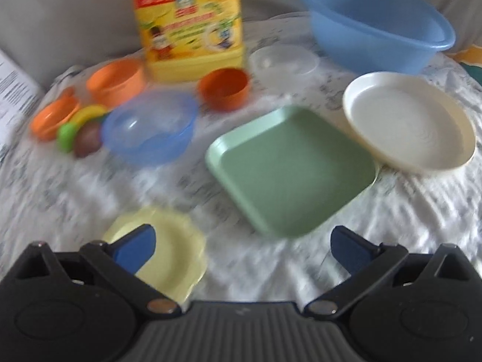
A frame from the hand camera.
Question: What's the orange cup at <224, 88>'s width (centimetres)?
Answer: ~6.5 centimetres

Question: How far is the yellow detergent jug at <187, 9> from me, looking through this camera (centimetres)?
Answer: ~32.0 centimetres

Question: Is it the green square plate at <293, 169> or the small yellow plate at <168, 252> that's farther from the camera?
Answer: the green square plate

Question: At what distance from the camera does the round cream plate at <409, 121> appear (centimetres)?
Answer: ~30.7 centimetres

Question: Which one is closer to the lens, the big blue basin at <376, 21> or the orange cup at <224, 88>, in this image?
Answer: the orange cup

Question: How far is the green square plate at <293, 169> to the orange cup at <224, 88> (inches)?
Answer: ~5.9 inches

